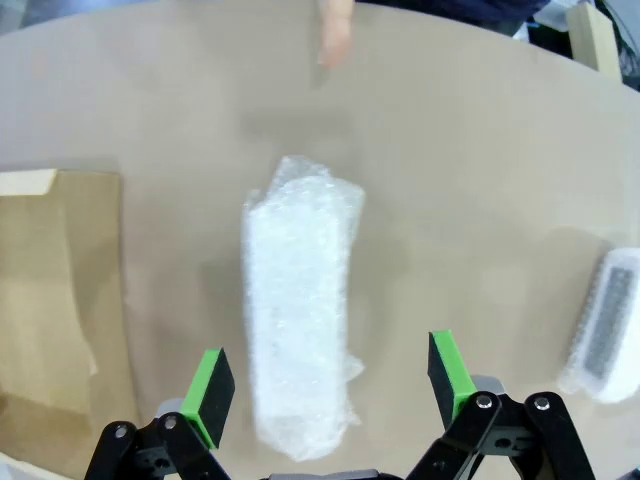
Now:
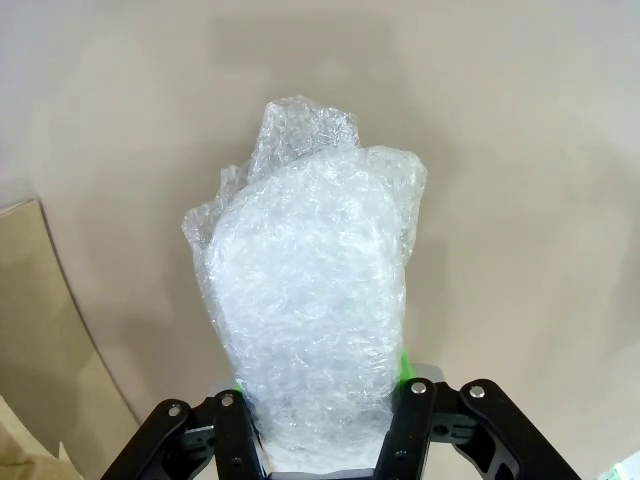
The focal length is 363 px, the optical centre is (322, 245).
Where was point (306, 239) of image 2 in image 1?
[302, 212]
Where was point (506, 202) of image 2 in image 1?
[423, 244]
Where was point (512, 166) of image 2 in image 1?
[429, 221]
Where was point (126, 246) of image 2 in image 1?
[175, 222]
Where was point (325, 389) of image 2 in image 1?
[295, 297]
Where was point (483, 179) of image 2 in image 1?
[408, 226]
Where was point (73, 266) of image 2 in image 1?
[129, 228]
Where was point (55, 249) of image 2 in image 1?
[119, 212]
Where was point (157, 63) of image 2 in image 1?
[228, 115]
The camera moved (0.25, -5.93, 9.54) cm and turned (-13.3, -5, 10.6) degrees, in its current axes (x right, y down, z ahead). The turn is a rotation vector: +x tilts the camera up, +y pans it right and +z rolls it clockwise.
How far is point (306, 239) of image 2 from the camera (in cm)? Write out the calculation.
In image 1: (302, 212)
Lens distortion: small
Corrected for the turn = (302, 212) rotated by (13.3, 5, -10.6) degrees = (319, 126)
Shift in y = 126 - 239 = -113 px
Pixels from centre = 126 - 245 = -119 px
Depth = (focal length * move down - pixels from centre * move ahead) / shift = (363 * (-5.93) - (-119) * 9.54) / (-113) = (-2152.59 - (-1135.26)) / (-113) = -1017.33 / (-113) = 9.0 cm
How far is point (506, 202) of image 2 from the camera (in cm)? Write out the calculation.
In image 1: (423, 244)
Lens distortion: too large to triangulate
Depth ≈ 16.7 cm
